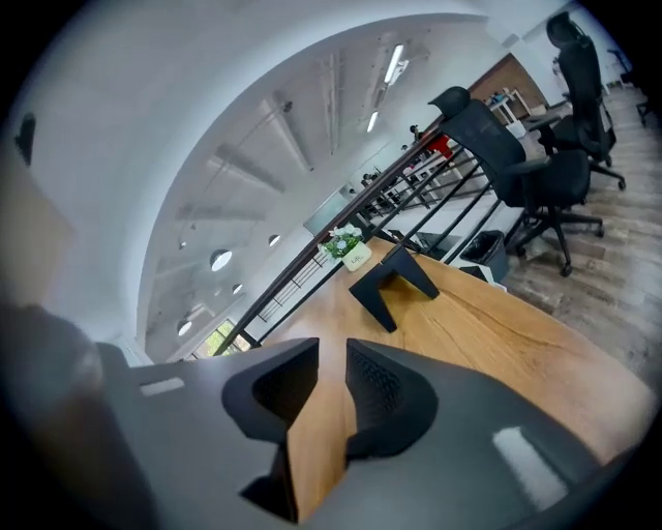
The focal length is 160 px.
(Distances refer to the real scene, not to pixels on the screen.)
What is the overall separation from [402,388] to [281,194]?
19.626 feet

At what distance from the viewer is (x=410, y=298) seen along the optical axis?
28.7 centimetres

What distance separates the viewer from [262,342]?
3.983 feet

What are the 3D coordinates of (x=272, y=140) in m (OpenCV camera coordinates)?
(-1.358, -2.776, 2.862)

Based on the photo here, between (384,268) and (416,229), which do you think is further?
(416,229)

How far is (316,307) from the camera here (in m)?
0.691

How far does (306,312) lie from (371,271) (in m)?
0.571

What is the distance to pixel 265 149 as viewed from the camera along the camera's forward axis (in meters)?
2.959

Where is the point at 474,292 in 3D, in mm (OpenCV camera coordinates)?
(205, 42, 180)

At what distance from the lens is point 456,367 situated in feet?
0.193

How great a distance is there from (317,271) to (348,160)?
4356 mm

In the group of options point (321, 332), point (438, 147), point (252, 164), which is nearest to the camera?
point (321, 332)

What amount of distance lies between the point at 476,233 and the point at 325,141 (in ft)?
16.600

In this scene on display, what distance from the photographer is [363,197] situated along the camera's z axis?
0.852 m

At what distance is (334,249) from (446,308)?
1.516ft

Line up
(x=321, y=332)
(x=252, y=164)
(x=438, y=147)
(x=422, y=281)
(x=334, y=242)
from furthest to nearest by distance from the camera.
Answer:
(x=252, y=164), (x=438, y=147), (x=334, y=242), (x=321, y=332), (x=422, y=281)

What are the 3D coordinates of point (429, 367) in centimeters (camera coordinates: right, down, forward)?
(4.8, 5.1, 6.1)

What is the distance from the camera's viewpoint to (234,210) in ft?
12.782

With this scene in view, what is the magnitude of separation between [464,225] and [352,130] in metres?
4.983

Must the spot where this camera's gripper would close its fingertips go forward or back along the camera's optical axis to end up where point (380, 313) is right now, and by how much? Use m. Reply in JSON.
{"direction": "forward", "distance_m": 0.156}

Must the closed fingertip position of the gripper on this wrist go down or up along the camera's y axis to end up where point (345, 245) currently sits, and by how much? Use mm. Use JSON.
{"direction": "up", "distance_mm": 121}

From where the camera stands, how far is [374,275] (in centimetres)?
26.7

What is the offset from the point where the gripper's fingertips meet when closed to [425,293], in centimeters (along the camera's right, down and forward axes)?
(16.5, -0.2, 13.5)

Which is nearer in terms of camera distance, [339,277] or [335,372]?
[335,372]

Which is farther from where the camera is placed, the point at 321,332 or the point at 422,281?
the point at 321,332

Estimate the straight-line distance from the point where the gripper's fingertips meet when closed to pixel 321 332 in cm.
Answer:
39.6

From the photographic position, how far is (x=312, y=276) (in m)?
6.475
